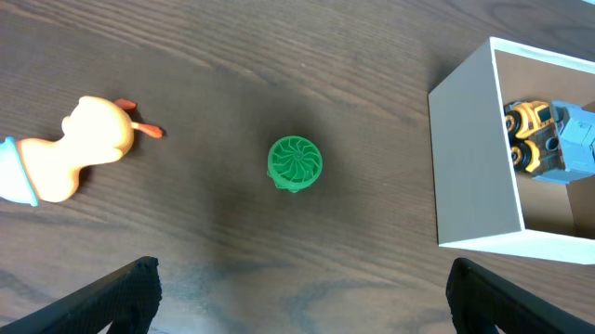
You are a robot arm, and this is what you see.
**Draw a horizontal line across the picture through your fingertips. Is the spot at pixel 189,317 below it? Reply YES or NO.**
YES

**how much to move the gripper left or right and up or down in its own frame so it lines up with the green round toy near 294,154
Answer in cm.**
Left 0.5cm and down 4.1cm

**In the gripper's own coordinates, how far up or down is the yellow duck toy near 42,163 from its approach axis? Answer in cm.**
Down 2.4cm

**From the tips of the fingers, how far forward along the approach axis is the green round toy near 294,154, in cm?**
Roughly 18.9cm

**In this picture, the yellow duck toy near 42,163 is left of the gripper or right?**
Left

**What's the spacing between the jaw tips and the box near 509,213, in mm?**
Roughly 211mm

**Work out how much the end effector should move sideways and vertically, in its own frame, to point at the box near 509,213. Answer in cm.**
Right 16.1cm and down 6.1cm

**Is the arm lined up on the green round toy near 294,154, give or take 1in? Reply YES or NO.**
NO

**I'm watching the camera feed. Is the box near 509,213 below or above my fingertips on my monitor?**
Above

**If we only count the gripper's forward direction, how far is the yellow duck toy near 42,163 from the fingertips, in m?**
Roughly 0.132m

